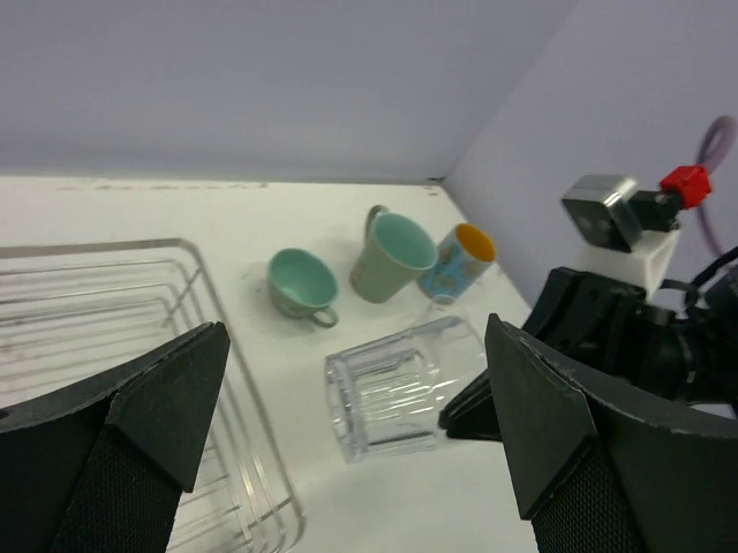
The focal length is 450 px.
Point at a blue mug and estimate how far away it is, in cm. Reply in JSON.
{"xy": [467, 252], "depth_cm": 68.7}
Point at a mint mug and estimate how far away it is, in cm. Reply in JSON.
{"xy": [385, 264], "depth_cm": 62.1}
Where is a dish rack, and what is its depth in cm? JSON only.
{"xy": [85, 308], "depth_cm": 47.3}
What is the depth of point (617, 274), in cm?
27.0
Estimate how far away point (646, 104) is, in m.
0.751
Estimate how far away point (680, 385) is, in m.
0.257
